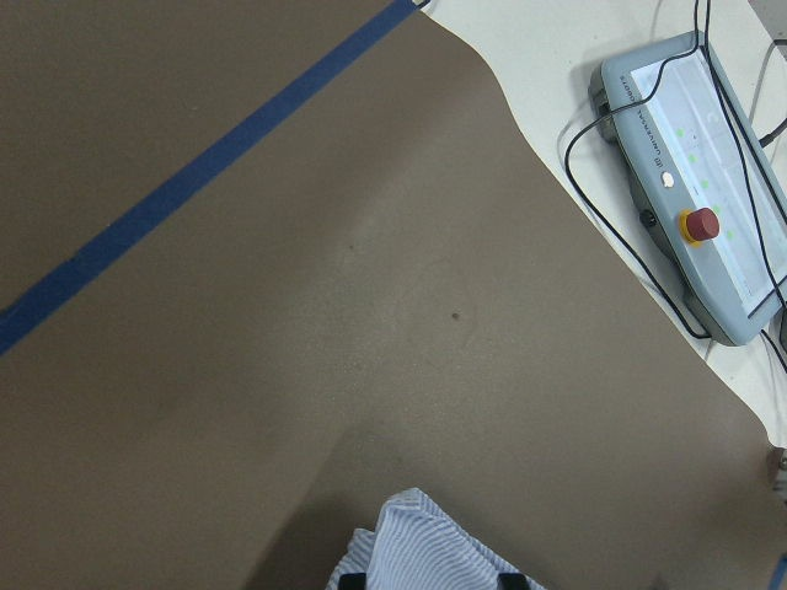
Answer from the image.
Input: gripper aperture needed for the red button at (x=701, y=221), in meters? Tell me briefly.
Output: The red button at (x=701, y=221) is roughly 0.028 m across.
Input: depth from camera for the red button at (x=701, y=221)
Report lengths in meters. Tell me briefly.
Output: The camera sees the red button at (x=701, y=221) at a depth of 0.504 m.
